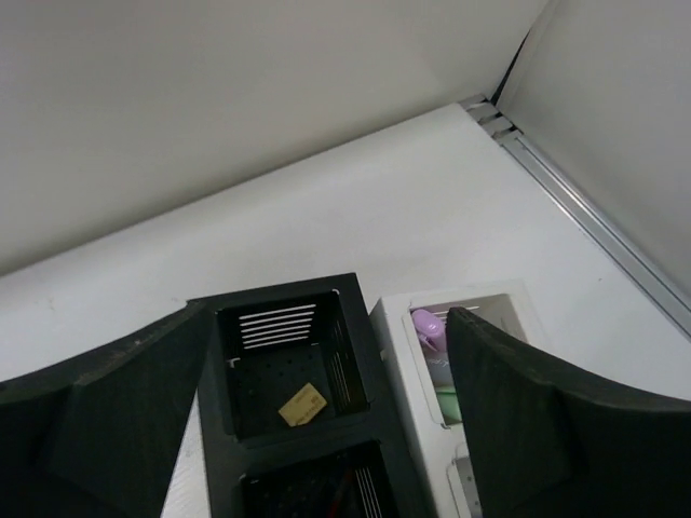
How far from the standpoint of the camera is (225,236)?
41.5 cm

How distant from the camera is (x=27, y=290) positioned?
360 mm

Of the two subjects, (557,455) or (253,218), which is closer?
(557,455)

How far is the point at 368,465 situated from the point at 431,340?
83mm

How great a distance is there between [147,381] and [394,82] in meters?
0.451

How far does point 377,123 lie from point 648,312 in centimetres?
37.1

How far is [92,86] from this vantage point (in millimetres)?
279

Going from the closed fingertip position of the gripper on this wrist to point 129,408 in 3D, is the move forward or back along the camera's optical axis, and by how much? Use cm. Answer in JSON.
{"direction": "back", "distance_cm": 5.6}

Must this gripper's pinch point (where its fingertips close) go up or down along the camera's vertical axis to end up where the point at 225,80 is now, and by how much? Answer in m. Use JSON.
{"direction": "up", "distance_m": 0.166}

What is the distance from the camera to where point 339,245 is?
43.1 centimetres

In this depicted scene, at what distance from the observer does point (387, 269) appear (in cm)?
42.7

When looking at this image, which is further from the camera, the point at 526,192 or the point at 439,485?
the point at 526,192

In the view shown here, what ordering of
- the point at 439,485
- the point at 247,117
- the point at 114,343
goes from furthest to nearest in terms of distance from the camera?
1. the point at 247,117
2. the point at 439,485
3. the point at 114,343

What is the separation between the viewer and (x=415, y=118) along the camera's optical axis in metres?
0.536

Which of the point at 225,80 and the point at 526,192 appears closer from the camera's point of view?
the point at 225,80

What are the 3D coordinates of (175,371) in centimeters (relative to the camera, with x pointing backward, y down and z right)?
(-11.9, 3.0, -4.7)

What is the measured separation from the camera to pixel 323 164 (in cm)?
47.6

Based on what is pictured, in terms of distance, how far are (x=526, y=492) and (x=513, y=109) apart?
2.112 ft

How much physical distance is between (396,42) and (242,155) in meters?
0.193

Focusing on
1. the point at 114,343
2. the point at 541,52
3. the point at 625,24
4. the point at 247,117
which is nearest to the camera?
the point at 114,343

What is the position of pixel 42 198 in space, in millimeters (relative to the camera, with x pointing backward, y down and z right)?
(-327, -53, -234)

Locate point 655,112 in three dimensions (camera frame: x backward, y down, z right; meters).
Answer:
(-0.478, -0.176, 0.361)

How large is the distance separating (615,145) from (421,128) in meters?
0.249

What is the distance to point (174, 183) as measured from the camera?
0.403 metres

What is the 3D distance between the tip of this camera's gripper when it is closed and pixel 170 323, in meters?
0.052

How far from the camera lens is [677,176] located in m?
0.491

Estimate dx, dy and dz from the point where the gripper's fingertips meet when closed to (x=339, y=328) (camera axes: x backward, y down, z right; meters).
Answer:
(-0.125, 0.024, 0.004)
